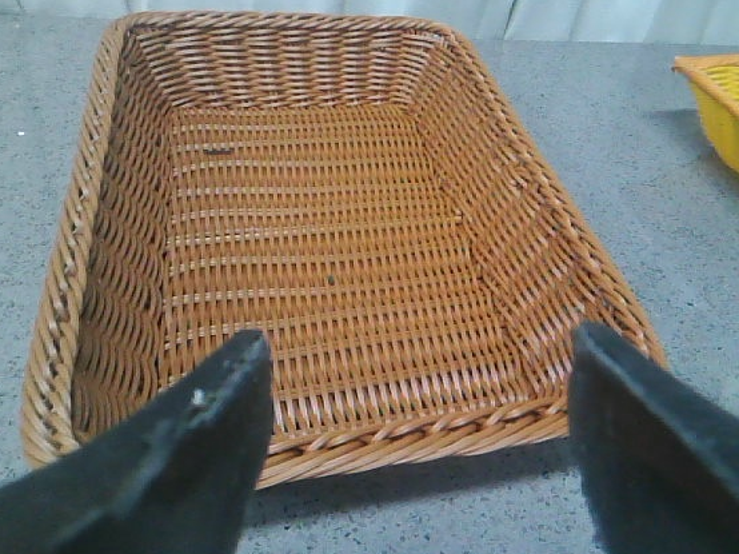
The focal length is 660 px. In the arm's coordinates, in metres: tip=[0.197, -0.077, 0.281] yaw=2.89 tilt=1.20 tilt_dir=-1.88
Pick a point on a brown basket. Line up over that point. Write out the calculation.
Brown basket: pixel (114, 285)
Where the gripper would land: below the image
Gap right in the image ≈ -0.108 m
Gap up in the image ≈ 0.129 m
Image right, in the arm's axes = (cos(yaw), sin(yaw)) = (cos(2.89), sin(2.89)) = (-0.969, 0.249)
Image up, in the arm's axes = (-sin(yaw), cos(yaw)) = (-0.249, -0.969)
Move = gap right × image right + gap up × image up = -0.108 × (-0.969, 0.249) + 0.129 × (-0.249, -0.969) = (0.073, -0.152) m
Target = tip + move = (0.197, -0.077) + (0.073, -0.152) = (0.270, -0.229) m
Length of the move = √(0.073² + (-0.152)²) = 0.169 m
Lined up before moving (within 0.02 m)? 0.169 ≥ 0.02, so no
